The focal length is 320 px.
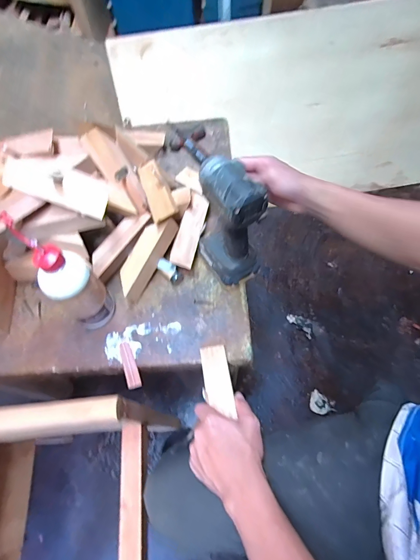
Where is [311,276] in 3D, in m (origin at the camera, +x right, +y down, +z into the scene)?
(0.376, -0.012, 1.177)

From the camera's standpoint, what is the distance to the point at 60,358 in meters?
0.54

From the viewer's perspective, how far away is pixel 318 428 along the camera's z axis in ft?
1.51

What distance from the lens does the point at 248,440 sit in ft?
1.31

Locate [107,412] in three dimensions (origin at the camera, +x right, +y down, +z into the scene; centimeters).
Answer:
(-14.0, 18.2, 43.8)

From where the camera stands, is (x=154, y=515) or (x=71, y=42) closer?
(x=154, y=515)

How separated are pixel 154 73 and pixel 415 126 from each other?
3.562ft

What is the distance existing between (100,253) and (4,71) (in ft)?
3.42

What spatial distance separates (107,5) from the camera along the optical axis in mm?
1154

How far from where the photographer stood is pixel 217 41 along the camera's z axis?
1.07 m

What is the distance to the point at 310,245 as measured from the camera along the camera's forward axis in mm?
1230

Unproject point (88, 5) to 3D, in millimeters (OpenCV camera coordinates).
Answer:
(-437, -990, 1148)

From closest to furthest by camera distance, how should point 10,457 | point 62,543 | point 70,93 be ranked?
point 10,457, point 62,543, point 70,93

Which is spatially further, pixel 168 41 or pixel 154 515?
pixel 168 41

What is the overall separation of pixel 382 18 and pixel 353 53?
119 mm

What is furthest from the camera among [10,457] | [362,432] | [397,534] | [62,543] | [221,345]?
[62,543]

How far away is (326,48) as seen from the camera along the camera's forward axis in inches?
43.14

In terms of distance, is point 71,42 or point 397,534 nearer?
point 397,534

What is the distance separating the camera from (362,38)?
107.8 centimetres

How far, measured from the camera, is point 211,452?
39.7 centimetres

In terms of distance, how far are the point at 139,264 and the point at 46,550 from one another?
87.8 cm

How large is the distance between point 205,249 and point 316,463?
0.36 m

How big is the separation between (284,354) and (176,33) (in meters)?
1.10
